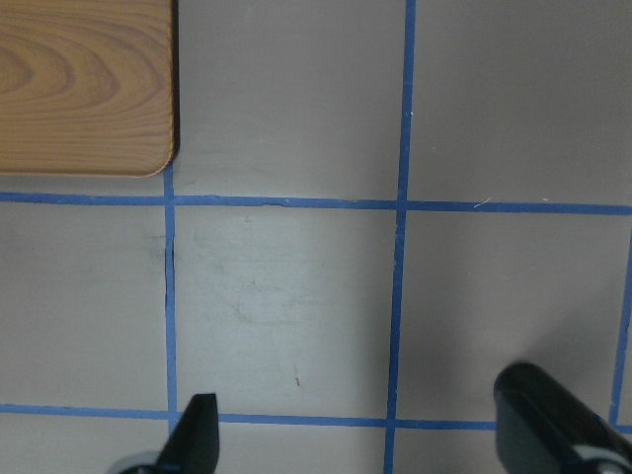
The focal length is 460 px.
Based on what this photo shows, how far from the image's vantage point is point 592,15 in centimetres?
44.3

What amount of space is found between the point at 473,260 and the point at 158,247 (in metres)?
0.331

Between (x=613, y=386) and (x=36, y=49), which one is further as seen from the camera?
(x=613, y=386)

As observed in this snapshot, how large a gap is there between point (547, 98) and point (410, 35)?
0.494 feet

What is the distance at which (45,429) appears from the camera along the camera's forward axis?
20.18 inches

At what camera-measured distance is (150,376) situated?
0.501m

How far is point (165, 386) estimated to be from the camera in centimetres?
50.2

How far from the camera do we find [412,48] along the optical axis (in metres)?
0.451

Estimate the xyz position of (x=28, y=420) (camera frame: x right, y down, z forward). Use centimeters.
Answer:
(-32.9, 20.8, 51.2)

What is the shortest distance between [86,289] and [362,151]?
329 millimetres

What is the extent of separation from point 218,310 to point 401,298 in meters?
0.195

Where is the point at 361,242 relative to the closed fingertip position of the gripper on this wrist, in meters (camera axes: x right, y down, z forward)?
(0.032, -0.052, 0.316)

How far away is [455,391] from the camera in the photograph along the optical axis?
19.47 inches

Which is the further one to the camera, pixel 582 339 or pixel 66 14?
pixel 582 339

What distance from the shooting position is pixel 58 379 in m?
0.505

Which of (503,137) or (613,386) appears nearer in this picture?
(503,137)

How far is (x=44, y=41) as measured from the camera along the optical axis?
45.6 cm

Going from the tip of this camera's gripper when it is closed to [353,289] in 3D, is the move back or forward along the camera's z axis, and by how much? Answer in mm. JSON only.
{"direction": "forward", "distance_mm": 323}

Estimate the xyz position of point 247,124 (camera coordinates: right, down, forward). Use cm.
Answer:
(-7.4, -11.3, 46.5)

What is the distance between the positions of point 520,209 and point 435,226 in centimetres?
8.8

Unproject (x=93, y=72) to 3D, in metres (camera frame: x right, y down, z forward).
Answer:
(-0.229, -0.165, 0.459)

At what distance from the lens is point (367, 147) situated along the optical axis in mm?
464

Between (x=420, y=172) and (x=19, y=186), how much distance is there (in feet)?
1.374

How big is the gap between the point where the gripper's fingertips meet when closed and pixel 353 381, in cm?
35.1

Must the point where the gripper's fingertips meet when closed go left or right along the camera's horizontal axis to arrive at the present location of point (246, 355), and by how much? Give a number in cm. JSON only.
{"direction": "left", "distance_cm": 9.2}
